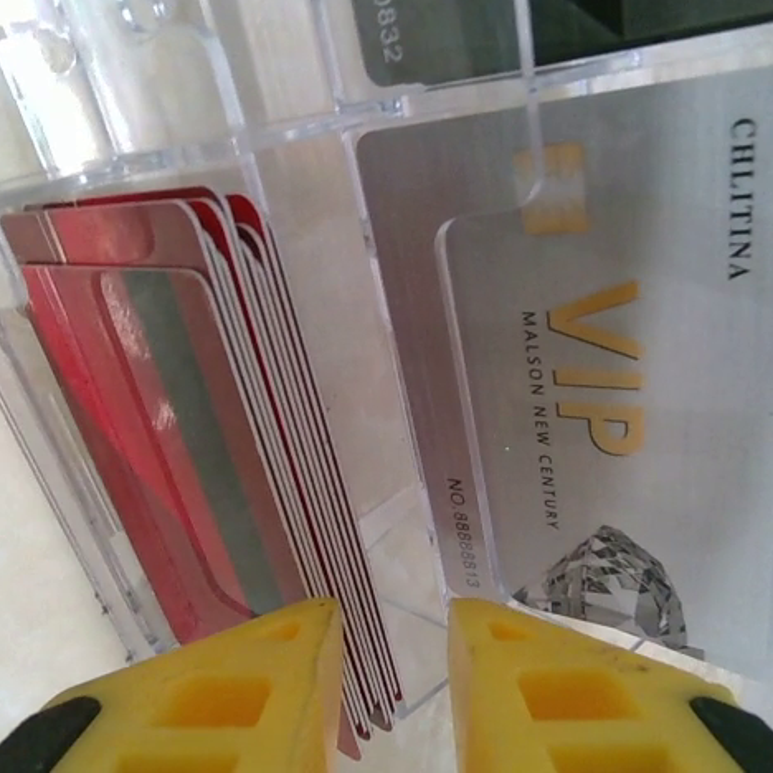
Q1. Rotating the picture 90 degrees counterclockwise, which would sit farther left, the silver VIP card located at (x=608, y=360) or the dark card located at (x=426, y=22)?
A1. the dark card

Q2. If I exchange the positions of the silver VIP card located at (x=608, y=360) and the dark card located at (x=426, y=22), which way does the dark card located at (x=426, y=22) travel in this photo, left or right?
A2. right

